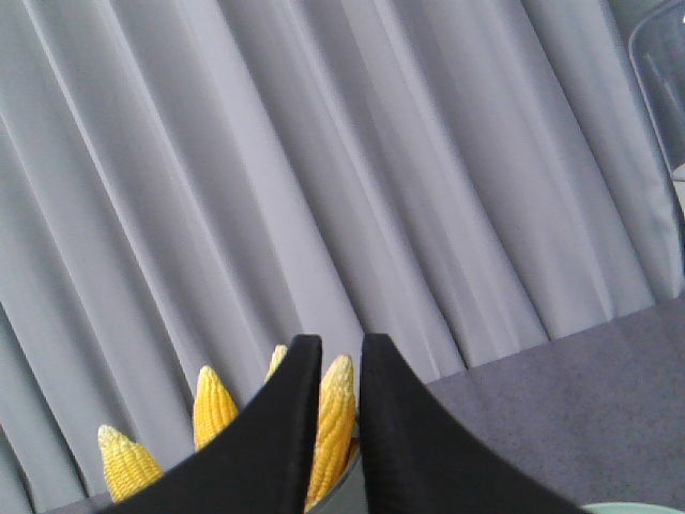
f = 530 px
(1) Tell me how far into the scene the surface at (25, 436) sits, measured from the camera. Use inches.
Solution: 38.6 in
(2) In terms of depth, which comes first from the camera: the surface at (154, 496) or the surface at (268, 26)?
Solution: The surface at (154, 496)
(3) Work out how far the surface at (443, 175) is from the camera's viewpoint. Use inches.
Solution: 31.6 in
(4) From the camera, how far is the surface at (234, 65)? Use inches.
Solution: 31.7 in
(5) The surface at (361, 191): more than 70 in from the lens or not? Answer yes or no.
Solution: No
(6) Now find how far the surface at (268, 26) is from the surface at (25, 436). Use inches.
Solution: 33.3 in
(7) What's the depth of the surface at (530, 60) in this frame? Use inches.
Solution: 29.3 in
